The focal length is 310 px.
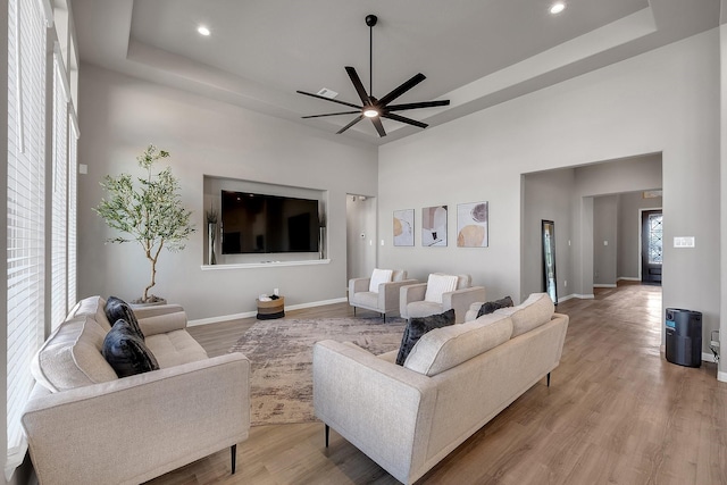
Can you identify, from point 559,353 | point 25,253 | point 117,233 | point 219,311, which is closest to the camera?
point 25,253

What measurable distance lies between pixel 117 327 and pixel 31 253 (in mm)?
578

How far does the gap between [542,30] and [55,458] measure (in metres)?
5.22

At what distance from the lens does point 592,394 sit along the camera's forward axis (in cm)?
256

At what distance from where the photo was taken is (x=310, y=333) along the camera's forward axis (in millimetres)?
4195

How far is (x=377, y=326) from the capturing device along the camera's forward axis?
4598 mm

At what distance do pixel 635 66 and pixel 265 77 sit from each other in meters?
4.82

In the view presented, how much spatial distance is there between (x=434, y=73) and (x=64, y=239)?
15.4 ft

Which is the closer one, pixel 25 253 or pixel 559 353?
pixel 25 253

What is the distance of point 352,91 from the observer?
4965mm

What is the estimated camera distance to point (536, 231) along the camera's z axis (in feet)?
18.5

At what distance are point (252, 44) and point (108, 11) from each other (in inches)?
55.1

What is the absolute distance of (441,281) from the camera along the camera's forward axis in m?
4.50

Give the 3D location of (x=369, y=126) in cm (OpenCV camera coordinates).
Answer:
(13, -235, 628)

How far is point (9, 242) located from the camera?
1.32 m

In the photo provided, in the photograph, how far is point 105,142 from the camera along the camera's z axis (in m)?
3.95

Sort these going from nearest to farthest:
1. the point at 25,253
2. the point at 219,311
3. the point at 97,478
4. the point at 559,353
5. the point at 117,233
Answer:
the point at 97,478 < the point at 25,253 < the point at 559,353 < the point at 117,233 < the point at 219,311

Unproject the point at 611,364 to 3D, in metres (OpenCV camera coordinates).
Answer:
(2.55, 1.25, 3.18)

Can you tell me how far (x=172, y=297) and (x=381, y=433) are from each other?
408cm

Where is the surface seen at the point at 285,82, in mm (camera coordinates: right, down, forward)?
(-1186, -2440, 4715)

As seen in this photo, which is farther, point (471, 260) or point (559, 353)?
point (471, 260)

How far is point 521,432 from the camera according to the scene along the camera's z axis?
2.06 metres

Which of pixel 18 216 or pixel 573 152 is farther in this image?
pixel 573 152
